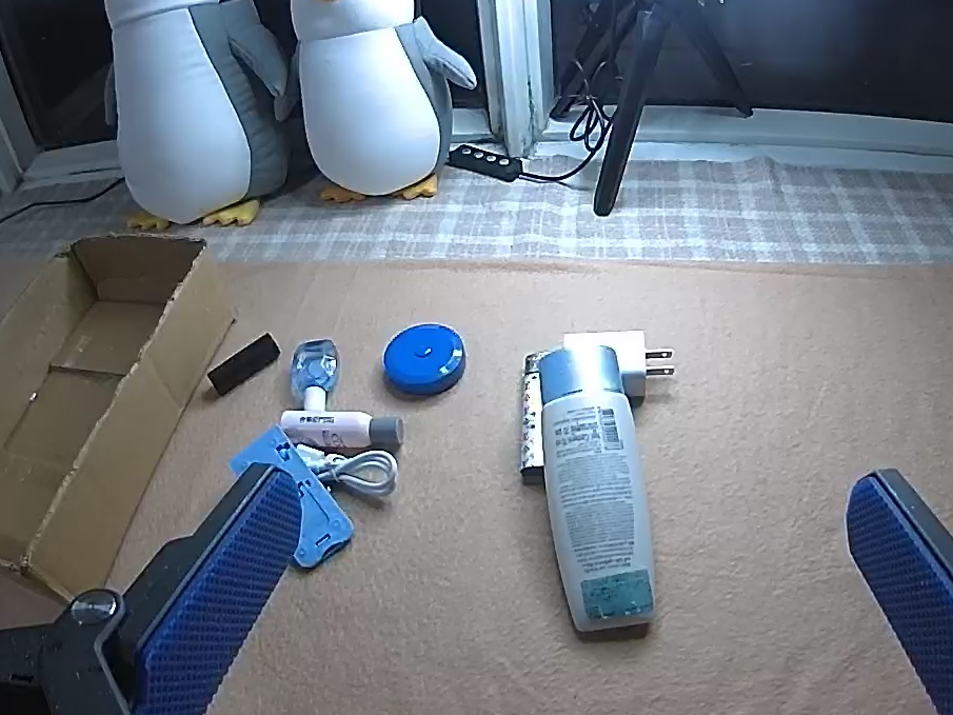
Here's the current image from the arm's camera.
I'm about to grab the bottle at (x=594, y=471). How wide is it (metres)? 0.046 m.
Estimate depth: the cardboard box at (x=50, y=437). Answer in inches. 13.4 in.
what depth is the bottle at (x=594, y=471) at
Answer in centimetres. 29.9 cm.
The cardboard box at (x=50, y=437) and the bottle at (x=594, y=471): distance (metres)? 0.379 m.
